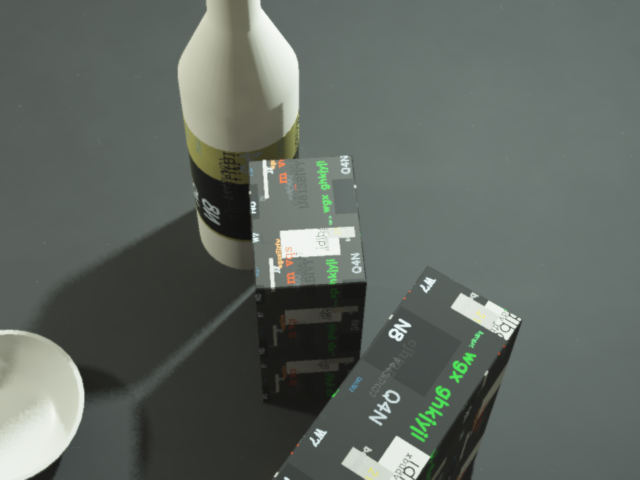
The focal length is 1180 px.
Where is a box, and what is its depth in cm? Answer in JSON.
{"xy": [306, 274], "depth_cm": 69.3}
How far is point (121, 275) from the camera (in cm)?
88.0
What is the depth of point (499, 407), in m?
0.828
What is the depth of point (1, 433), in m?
0.809
